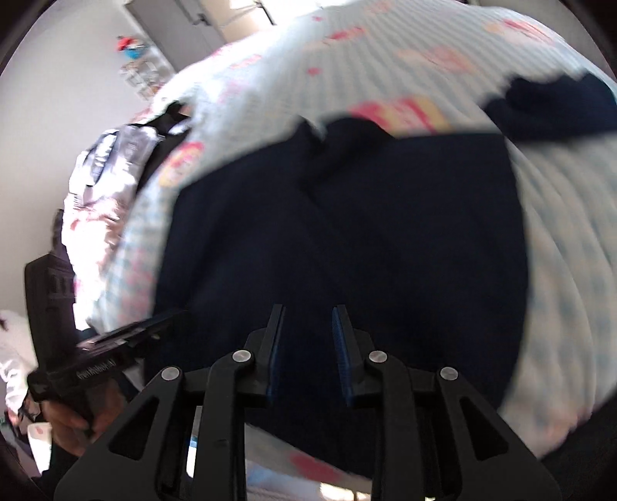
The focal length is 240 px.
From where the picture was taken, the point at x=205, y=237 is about 8 inches away.
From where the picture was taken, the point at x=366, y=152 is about 7 inches away.
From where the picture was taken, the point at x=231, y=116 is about 15 inches away.
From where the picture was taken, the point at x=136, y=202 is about 14 inches away.
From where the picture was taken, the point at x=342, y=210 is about 7 inches away.
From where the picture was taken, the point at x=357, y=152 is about 7 inches away.
